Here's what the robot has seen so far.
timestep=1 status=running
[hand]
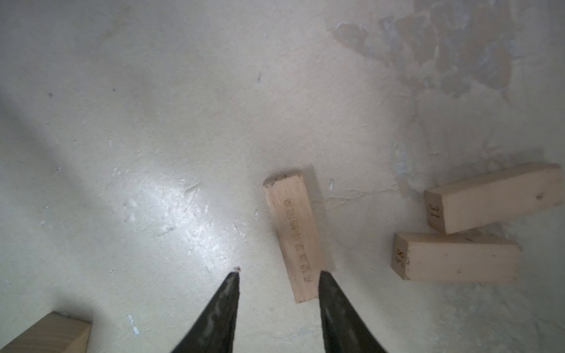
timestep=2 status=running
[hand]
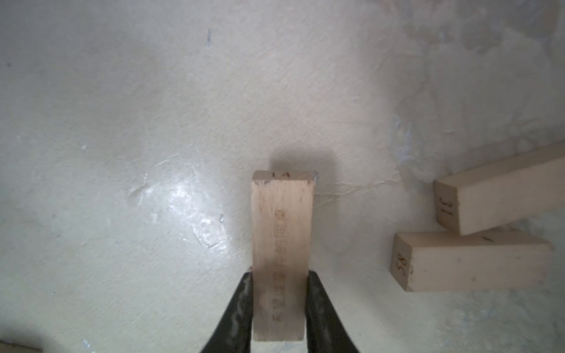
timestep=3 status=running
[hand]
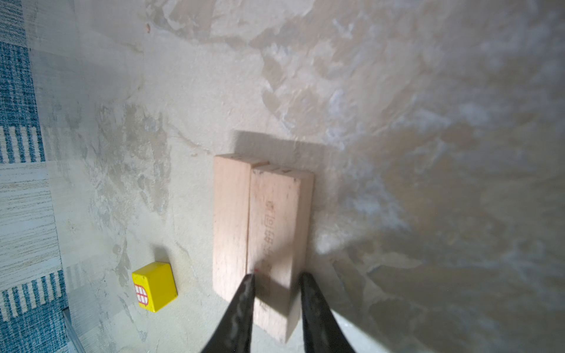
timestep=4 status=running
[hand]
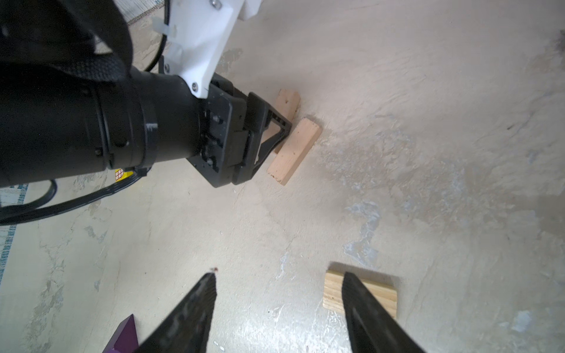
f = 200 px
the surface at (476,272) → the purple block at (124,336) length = 40.1cm
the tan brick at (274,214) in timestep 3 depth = 8.4cm
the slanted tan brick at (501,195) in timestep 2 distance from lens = 9.3cm
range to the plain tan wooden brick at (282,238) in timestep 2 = 8.3cm
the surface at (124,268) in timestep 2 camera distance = 11.1cm
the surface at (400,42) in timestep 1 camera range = 12.3cm
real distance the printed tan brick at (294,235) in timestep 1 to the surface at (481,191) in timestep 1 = 11.7cm
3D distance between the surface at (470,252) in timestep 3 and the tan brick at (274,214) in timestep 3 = 6.7cm
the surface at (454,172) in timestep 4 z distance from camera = 17.8cm
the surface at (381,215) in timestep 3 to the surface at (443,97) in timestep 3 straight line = 4.2cm
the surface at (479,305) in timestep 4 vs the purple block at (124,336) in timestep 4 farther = the purple block at (124,336) in timestep 4
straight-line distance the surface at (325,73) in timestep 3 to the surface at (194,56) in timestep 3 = 8.5cm
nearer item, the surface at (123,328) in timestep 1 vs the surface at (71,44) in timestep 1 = the surface at (71,44) in timestep 1
